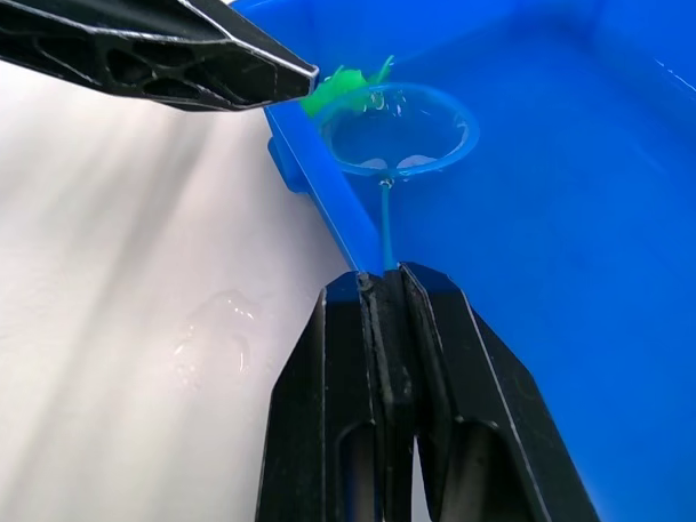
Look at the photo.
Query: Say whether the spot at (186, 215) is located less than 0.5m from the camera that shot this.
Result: Yes.
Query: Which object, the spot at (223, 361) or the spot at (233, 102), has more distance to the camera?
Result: The spot at (223, 361).
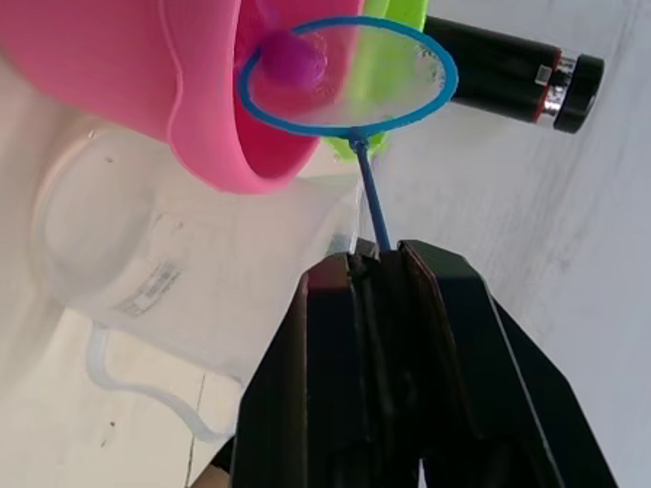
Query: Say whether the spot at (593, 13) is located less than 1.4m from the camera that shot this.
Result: Yes.
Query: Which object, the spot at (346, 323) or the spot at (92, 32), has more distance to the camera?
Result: The spot at (92, 32).
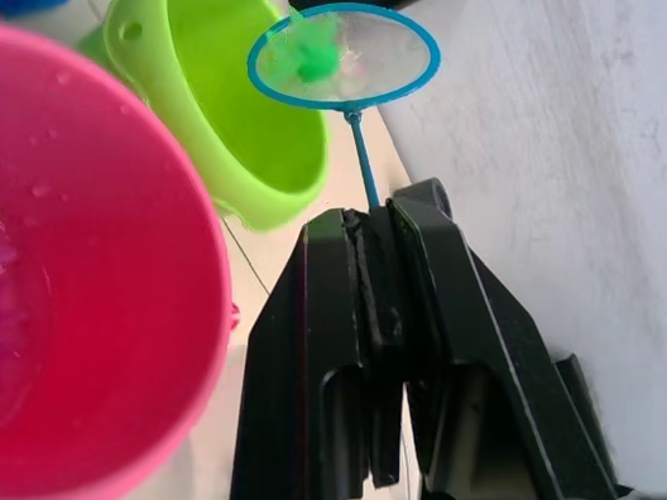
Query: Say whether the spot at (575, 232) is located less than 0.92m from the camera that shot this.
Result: Yes.
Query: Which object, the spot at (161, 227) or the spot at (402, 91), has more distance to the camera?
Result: The spot at (402, 91).
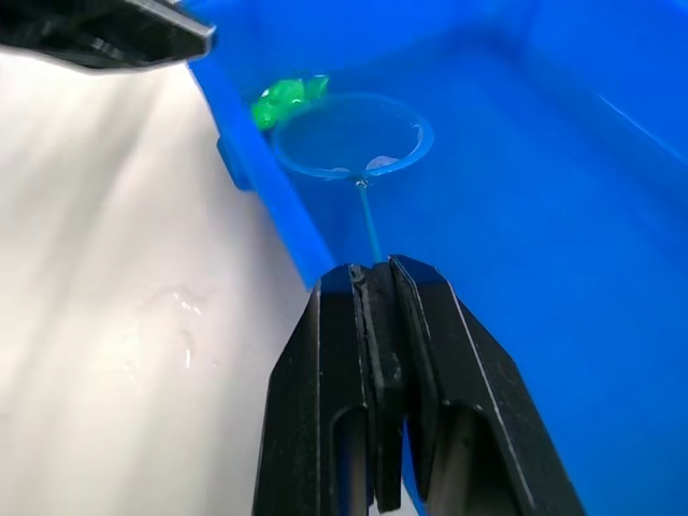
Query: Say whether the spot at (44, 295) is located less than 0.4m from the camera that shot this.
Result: Yes.
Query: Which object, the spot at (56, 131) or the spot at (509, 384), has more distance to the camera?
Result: The spot at (56, 131).
